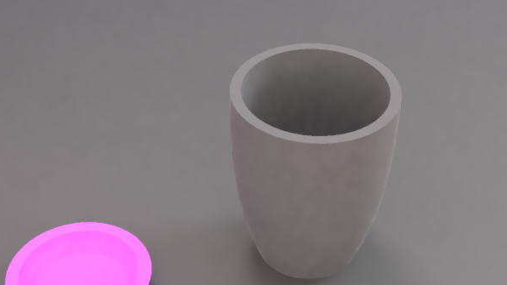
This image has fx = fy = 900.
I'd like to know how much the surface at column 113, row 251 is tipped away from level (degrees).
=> 53 degrees
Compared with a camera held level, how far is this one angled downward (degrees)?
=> 39 degrees
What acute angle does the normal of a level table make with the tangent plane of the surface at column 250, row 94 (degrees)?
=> 1 degree
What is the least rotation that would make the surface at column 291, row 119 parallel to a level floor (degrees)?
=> 85 degrees
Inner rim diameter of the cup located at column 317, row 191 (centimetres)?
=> 5 centimeters
